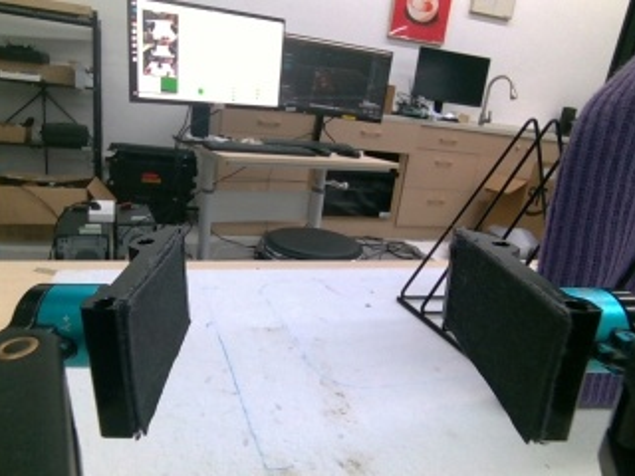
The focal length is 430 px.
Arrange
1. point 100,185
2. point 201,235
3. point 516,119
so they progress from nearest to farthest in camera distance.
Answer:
point 201,235, point 100,185, point 516,119

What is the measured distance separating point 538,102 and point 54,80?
3.70m

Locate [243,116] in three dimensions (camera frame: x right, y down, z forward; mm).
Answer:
(-451, -732, 2554)

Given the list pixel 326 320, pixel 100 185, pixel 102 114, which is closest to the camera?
pixel 326 320

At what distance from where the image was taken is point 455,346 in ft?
1.13

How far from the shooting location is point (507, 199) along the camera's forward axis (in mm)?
3044

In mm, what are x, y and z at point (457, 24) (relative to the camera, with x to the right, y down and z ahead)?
(1065, -1641, 3409)

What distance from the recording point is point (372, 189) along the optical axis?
9.986 ft

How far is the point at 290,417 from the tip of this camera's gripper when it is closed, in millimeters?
157

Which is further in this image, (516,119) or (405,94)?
(516,119)

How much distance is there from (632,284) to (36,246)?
2411 millimetres

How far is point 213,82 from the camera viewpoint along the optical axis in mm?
1658

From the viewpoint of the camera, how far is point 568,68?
3.80 metres

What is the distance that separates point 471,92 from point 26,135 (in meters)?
3.14

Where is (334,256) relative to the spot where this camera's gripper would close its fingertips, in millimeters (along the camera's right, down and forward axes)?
(47, 47, 1144)

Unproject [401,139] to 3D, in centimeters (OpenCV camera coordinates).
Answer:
(55.2, -65.4, 293.1)

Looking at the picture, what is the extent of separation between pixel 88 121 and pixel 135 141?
1.092 feet

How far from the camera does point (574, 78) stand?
12.613 feet

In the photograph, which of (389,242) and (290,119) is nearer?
(290,119)

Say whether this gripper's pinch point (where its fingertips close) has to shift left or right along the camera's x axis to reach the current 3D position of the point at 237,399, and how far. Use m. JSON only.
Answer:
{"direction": "left", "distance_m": 0.046}

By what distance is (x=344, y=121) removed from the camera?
8.955ft

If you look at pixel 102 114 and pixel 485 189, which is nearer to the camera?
pixel 102 114

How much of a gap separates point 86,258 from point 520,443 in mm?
1379

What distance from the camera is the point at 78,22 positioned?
2443 mm

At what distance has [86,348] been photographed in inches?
2.68

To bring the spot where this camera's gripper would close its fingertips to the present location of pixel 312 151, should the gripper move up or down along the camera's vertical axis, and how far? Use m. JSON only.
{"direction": "up", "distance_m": 0.364}

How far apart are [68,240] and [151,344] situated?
1.46 meters
